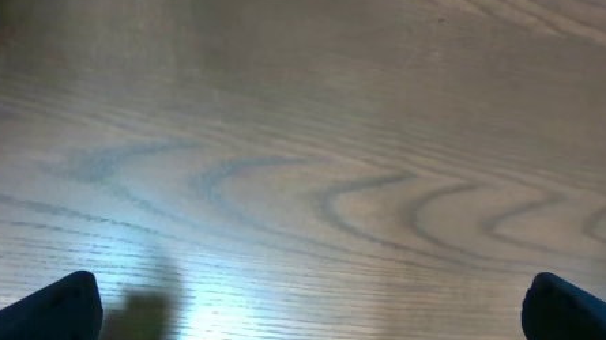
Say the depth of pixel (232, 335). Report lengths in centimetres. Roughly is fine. 42
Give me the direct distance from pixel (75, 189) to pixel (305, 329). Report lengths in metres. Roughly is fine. 0.25
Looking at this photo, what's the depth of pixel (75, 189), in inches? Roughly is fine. 15
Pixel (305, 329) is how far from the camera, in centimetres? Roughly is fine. 44
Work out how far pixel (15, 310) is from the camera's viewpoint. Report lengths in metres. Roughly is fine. 0.08
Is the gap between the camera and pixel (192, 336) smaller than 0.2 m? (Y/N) N
